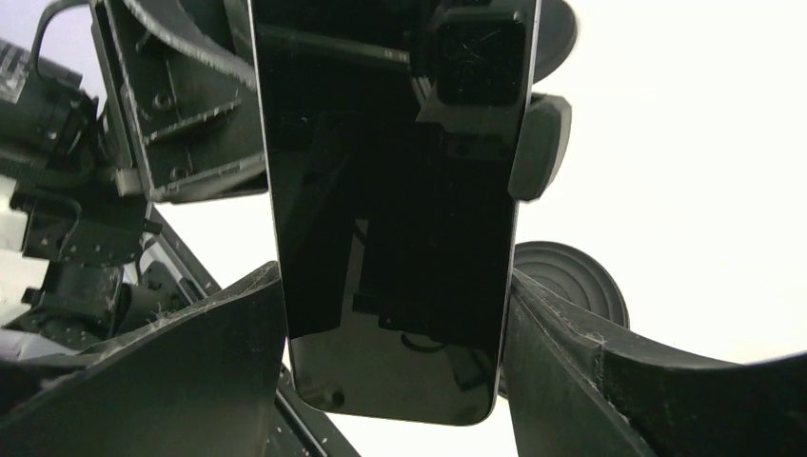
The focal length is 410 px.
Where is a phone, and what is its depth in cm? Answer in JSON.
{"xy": [396, 78], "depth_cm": 10.0}
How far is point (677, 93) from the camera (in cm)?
30.3
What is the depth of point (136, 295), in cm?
42.7
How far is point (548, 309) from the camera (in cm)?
10.2
